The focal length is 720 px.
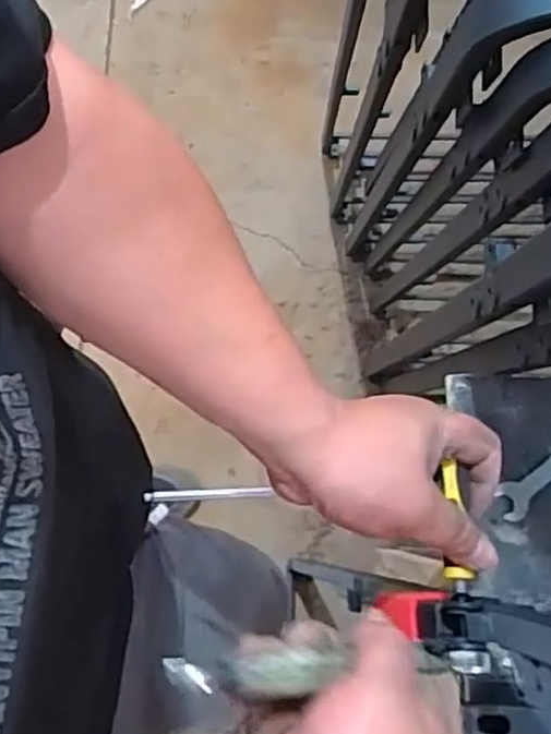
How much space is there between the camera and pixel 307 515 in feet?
4.400

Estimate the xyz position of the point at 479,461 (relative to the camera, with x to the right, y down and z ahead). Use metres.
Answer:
(0.120, 0.053, 0.442)

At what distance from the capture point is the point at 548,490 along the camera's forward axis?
1.875 ft

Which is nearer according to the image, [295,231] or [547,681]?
[547,681]

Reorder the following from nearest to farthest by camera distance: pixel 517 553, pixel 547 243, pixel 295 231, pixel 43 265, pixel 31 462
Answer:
pixel 31 462 → pixel 43 265 → pixel 547 243 → pixel 517 553 → pixel 295 231

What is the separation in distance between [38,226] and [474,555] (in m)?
0.290

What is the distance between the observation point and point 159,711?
58.4 centimetres

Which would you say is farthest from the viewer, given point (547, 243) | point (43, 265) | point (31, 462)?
point (547, 243)

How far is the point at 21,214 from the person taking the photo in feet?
1.013

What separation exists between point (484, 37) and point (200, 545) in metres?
0.512

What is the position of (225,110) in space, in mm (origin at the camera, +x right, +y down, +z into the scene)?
(-112, -565, 1510)

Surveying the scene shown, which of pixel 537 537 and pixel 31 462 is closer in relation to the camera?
pixel 31 462

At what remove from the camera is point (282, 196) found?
1435 millimetres

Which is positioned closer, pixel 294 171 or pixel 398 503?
pixel 398 503

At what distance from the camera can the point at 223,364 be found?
0.365 m

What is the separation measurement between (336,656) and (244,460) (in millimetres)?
960

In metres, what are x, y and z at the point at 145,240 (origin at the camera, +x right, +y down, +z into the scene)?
(-0.060, -0.058, 0.324)

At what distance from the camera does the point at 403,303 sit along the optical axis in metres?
1.357

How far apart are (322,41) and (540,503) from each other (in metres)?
1.190

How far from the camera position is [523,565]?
1.846 ft

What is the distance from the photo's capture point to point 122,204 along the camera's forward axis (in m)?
0.312

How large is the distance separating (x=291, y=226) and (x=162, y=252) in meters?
1.123

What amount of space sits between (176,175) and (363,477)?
7.23 inches
